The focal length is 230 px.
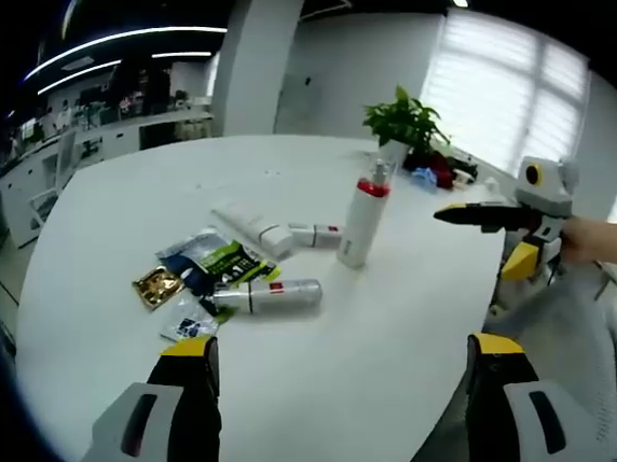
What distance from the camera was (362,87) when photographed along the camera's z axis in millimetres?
2255

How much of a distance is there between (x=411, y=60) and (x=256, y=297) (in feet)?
8.718

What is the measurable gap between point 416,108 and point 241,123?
2.277 meters

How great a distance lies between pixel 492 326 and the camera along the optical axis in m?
0.236

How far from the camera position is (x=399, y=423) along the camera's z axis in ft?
0.471

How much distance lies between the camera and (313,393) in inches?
6.76

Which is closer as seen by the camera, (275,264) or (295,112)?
(275,264)

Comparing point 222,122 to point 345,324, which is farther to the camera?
point 222,122

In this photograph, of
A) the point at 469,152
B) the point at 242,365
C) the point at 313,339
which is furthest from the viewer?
the point at 469,152

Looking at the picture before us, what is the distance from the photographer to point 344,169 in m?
0.776

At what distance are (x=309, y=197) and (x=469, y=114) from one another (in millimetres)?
2087

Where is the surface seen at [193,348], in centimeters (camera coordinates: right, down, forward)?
(-5.3, 5.1, 8.3)

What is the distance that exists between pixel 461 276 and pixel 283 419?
380mm

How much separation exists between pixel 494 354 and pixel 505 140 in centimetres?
231.8

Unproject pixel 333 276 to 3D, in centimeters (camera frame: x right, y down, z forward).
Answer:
(3.5, 6.3, 31.5)

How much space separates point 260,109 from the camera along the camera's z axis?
8.465 ft

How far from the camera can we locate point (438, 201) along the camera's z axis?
2.265ft

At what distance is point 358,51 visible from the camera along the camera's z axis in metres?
2.101

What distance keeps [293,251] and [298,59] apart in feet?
11.690

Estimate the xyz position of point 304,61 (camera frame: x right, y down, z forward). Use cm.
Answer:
(-13.9, -248.1, 267.9)

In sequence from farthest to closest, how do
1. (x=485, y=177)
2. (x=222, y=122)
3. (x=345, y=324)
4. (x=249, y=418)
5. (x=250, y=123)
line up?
(x=250, y=123) → (x=222, y=122) → (x=485, y=177) → (x=345, y=324) → (x=249, y=418)

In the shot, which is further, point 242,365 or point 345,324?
point 345,324

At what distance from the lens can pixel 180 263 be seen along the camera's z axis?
279mm
